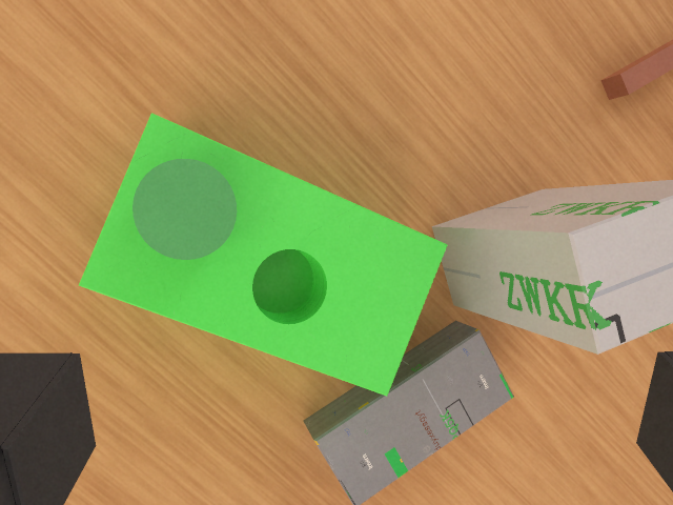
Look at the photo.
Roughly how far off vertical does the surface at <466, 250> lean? approx. 0°
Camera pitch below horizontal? approx. 75°
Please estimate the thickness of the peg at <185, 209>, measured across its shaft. approx. 2.9 cm
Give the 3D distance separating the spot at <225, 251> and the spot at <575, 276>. approx. 10.9 cm
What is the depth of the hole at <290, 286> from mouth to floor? approx. 2.3 cm
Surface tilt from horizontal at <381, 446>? approx. 0°
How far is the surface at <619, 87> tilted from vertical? approx. 1°
